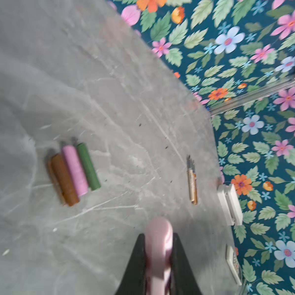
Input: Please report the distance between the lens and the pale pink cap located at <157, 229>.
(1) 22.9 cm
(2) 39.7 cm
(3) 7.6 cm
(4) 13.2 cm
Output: 3
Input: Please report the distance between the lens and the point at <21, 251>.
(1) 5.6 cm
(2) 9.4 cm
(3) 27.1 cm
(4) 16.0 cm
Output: 4
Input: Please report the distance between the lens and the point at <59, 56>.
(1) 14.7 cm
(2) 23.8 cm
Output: 2
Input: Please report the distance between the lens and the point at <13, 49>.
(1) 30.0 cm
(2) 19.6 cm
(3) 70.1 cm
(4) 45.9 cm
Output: 2
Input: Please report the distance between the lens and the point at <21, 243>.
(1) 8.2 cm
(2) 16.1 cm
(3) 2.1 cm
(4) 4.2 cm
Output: 2
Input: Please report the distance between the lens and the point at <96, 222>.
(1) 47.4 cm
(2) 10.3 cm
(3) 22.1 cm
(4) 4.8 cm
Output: 3
